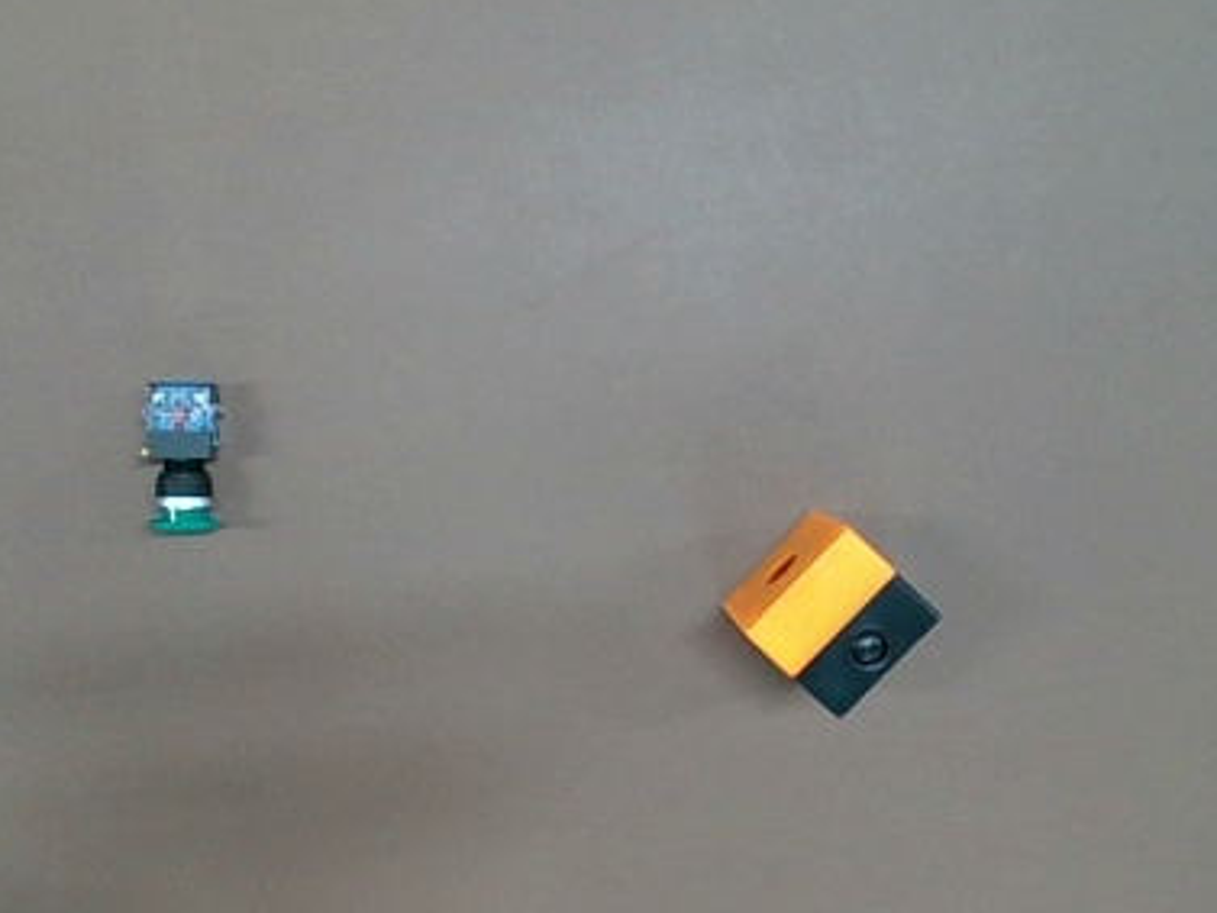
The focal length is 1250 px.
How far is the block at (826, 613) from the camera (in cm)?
59.6
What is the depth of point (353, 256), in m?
0.657
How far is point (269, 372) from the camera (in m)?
0.667
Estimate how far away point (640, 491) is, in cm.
67.1
